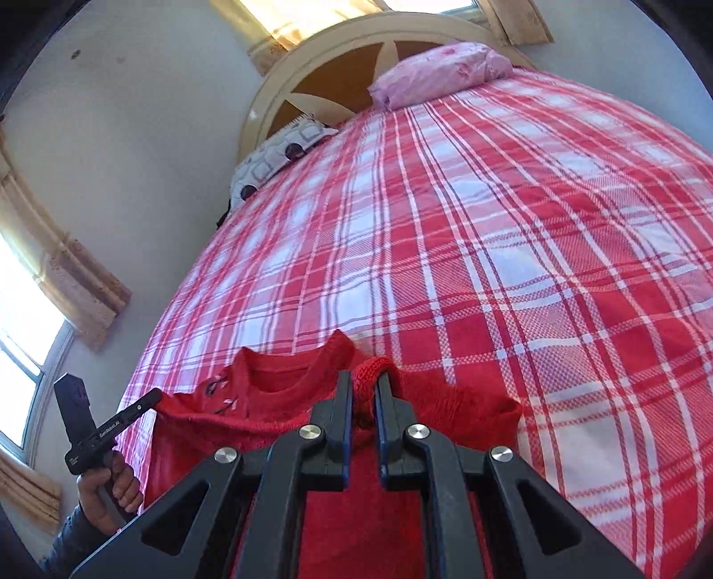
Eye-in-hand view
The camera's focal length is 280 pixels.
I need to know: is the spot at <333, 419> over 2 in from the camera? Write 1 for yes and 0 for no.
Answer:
1
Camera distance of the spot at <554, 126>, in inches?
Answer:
About 12.1 in.
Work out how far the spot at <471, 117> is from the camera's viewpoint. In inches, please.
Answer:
About 18.6 in.
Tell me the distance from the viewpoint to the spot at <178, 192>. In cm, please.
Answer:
About 154.6 cm.
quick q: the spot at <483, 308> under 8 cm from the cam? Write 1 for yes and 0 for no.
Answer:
0
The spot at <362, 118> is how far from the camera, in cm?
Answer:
About 99.2 cm.
